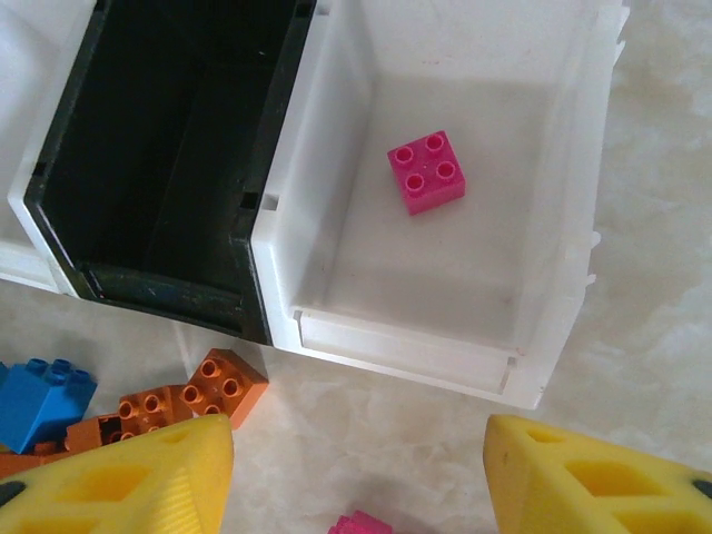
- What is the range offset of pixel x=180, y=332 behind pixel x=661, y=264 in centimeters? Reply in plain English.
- Pixel x=180, y=332 sits 5.1 centimetres further back.
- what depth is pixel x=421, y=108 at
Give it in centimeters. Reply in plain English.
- I'd estimate 25.1 centimetres.
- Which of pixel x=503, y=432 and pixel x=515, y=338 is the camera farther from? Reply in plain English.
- The more distant is pixel x=515, y=338.
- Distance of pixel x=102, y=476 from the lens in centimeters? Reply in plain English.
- Depth: 7.0 centimetres.
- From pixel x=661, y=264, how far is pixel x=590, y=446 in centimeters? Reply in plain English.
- 17.4 centimetres
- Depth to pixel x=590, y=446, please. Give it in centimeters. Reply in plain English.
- Somewhere near 7.4 centimetres.
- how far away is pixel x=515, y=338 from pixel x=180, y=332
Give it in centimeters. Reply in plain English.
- Around 18.7 centimetres.
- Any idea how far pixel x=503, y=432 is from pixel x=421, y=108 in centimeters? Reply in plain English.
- Just about 21.0 centimetres.
